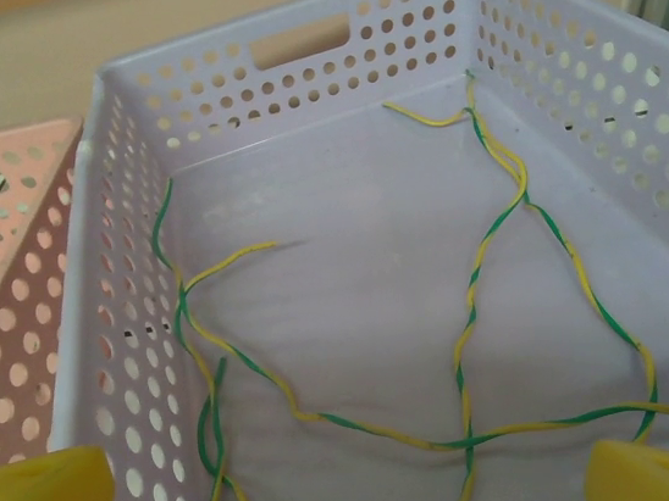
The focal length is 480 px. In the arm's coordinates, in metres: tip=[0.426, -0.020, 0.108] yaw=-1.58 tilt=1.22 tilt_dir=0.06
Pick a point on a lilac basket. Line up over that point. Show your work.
Lilac basket: pixel (105, 215)
Going straight down, the gripper lands: below the picture
Offset right in the picture ≈ -0.114 m
Offset up in the picture ≈ 0.139 m
Picture right, in the arm's axes = (cos(yaw), sin(yaw)) = (cos(-1.58), sin(-1.58)) = (-0.009, -1.000)
Picture up, in the arm's axes = (-sin(yaw), cos(yaw)) = (1.000, -0.009)
Move = offset right · picture right + offset up · picture up = -0.114 · (-0.009, -1.000) + 0.139 · (1.000, -0.009) = (0.140, 0.113) m
Target = tip + move = (0.426, -0.020) + (0.140, 0.113) = (0.566, 0.093) m
Distance to move = √(0.140² + 0.113²) = 0.180 m
Already lined up (within 0.02 m)? 0.180 ≥ 0.02, so no
